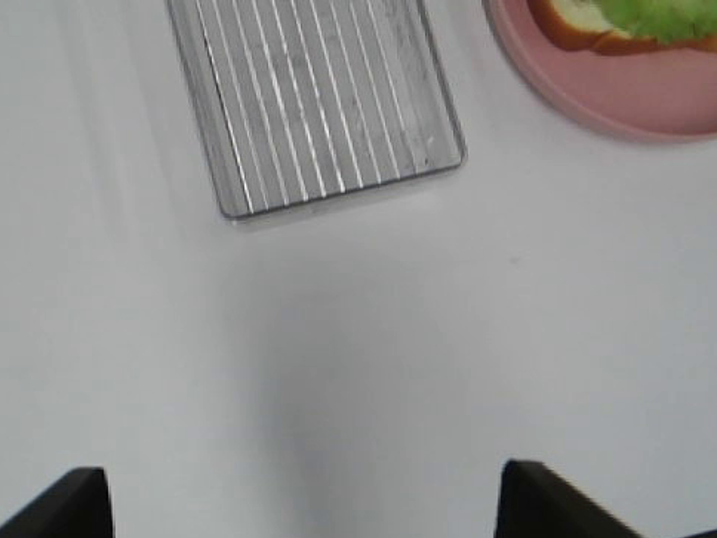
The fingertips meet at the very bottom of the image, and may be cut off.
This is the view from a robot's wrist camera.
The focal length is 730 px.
In the wrist camera image, pointing straight at the crust requires the gripper to move up.
The arm's lateral step to align the jaws with the crust is 15.7 cm to the right.
To be level with the crust, the gripper must still advance 34.7 cm.
